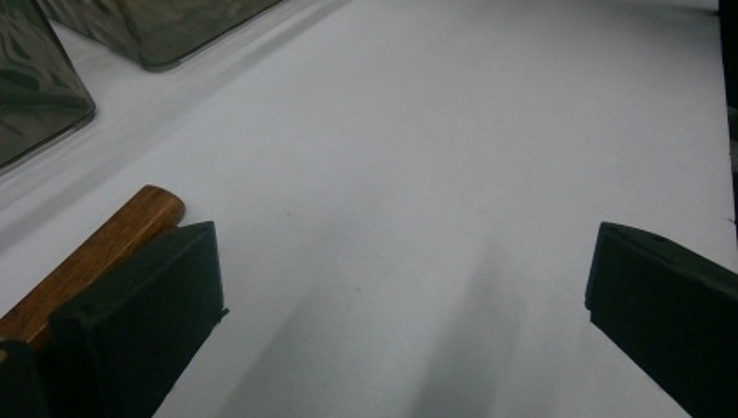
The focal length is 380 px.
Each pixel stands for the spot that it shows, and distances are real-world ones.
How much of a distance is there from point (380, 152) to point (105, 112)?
12.4 centimetres

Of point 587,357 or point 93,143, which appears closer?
point 587,357

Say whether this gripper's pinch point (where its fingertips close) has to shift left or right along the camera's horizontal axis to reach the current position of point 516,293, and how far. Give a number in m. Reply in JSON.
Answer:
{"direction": "right", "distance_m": 0.044}

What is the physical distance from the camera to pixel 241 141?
0.166m

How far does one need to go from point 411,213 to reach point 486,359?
2.37 inches

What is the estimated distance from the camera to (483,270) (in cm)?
14.1

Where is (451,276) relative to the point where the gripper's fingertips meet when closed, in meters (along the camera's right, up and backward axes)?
(0.021, -0.017, -0.025)

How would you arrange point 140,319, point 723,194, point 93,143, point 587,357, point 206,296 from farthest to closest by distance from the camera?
point 723,194 > point 93,143 > point 587,357 > point 206,296 > point 140,319

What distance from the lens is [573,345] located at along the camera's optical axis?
0.128 meters

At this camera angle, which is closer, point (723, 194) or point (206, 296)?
point (206, 296)

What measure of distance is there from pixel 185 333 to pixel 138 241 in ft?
0.202

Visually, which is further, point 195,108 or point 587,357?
point 195,108

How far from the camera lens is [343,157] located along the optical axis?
0.167m

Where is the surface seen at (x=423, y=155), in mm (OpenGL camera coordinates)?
(25, 24, -173)

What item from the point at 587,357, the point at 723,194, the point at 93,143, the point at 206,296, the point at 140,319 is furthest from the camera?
the point at 723,194

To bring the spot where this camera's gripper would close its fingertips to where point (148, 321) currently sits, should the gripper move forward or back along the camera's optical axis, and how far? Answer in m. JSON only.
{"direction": "back", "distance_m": 0.049}

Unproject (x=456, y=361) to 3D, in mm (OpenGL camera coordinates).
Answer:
(28, -49, -121)

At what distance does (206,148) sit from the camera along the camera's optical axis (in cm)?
16.2

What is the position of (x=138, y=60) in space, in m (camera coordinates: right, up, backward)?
(-0.113, 0.073, -0.183)

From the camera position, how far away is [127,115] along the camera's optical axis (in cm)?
16.8

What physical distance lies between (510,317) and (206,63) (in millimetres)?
187

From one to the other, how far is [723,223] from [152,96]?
26.8 centimetres

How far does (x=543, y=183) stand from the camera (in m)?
0.171

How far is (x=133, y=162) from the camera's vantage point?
153 mm

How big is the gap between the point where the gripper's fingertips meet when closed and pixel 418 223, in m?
0.038

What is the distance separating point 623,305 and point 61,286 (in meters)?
0.144

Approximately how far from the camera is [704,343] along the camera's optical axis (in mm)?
57
